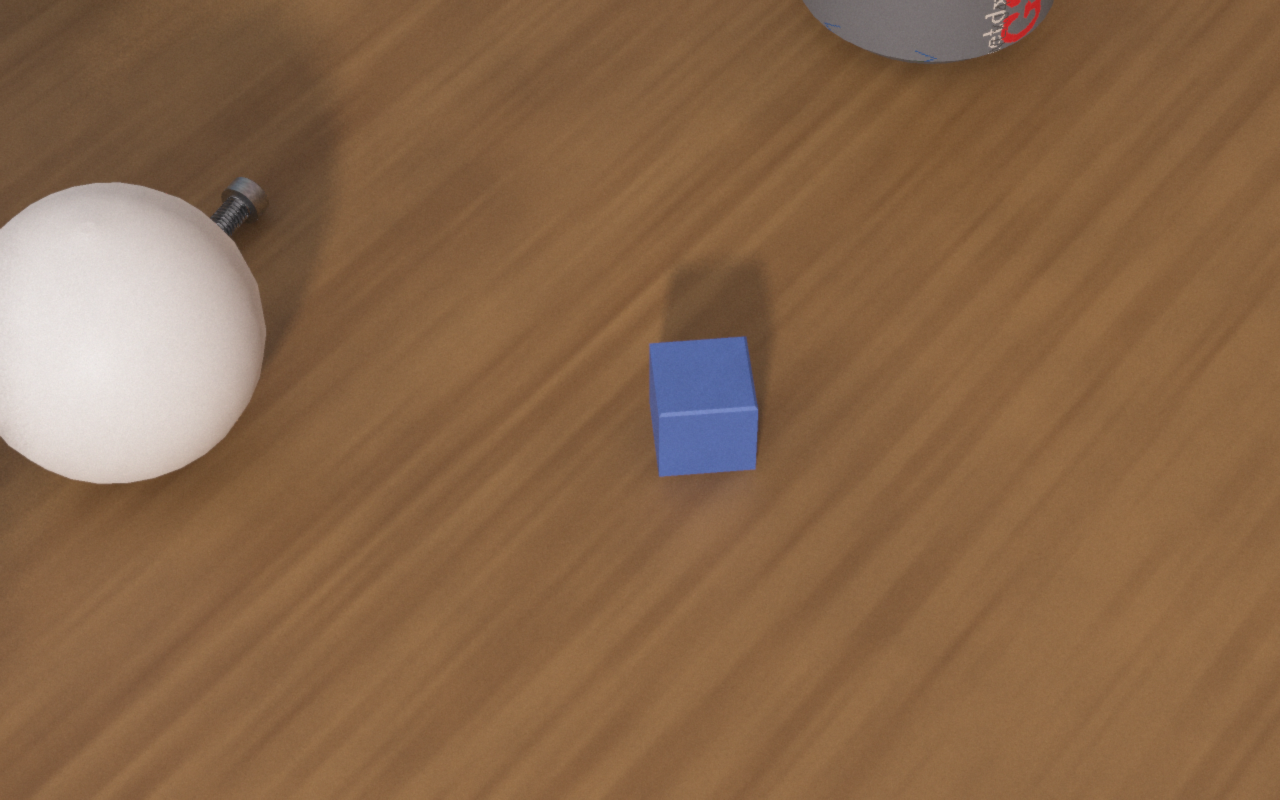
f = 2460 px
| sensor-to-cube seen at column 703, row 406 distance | 18.3 inches |
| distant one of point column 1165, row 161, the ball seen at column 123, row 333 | point column 1165, row 161 |
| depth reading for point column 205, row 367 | 17.6 inches |
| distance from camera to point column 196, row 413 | 17.7 inches |
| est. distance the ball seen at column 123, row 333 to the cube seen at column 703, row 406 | 4.3 inches |
